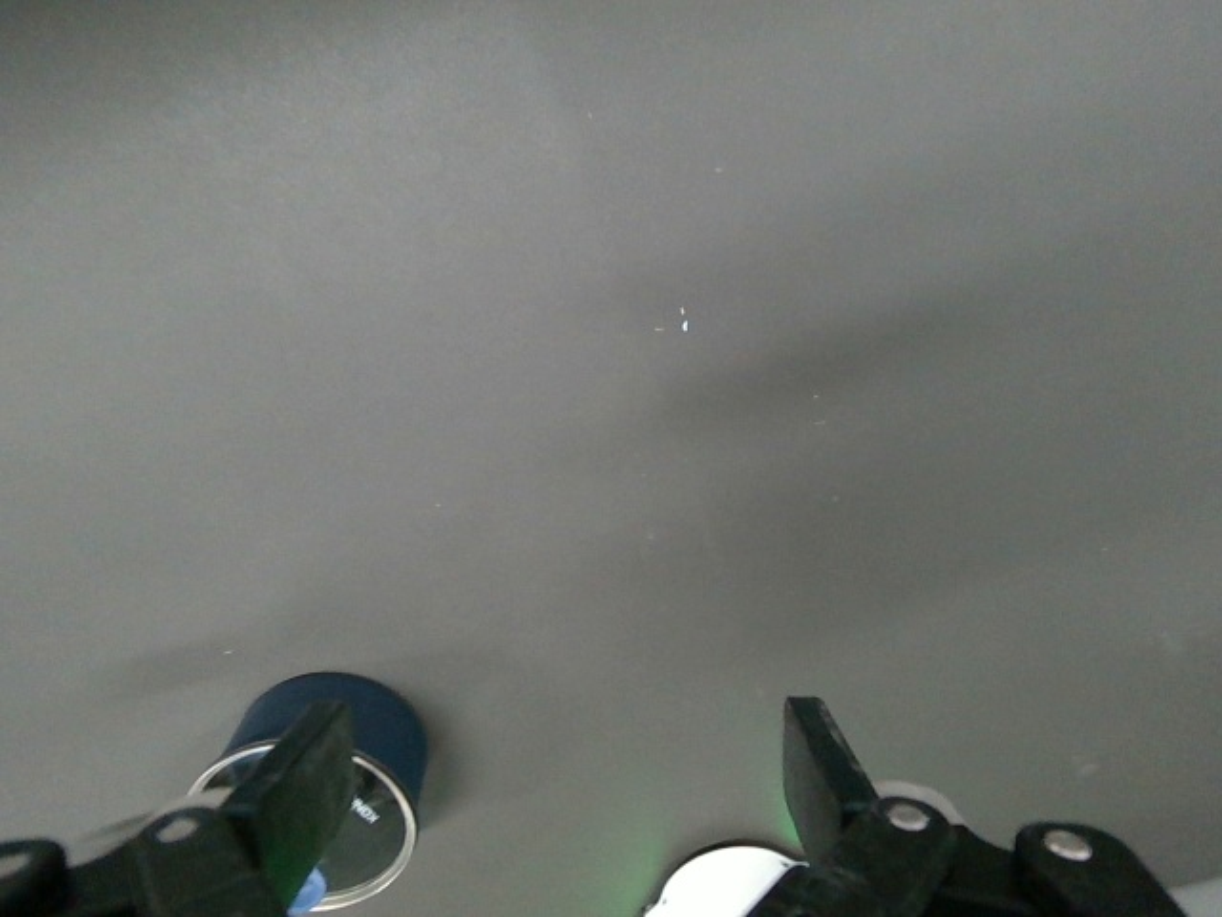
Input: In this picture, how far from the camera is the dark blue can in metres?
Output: I'd say 0.562 m.
